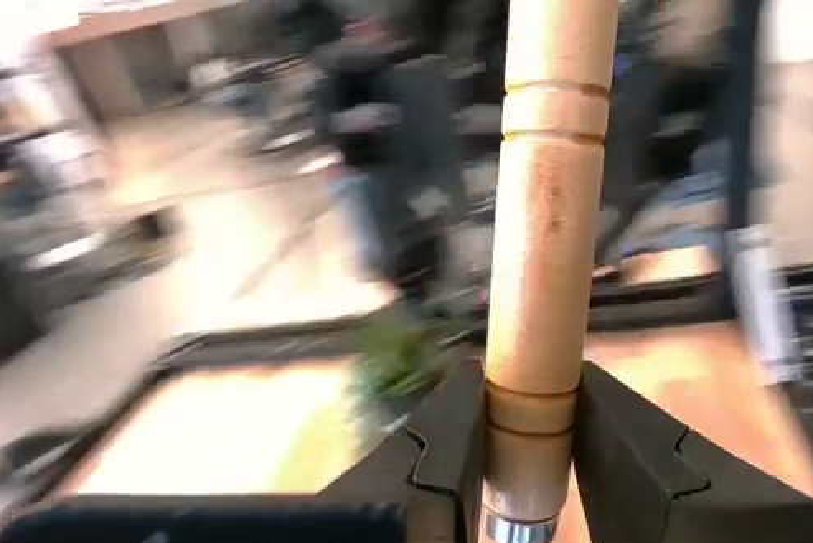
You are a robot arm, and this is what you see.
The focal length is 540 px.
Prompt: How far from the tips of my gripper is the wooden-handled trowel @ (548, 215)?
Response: approximately 39 mm

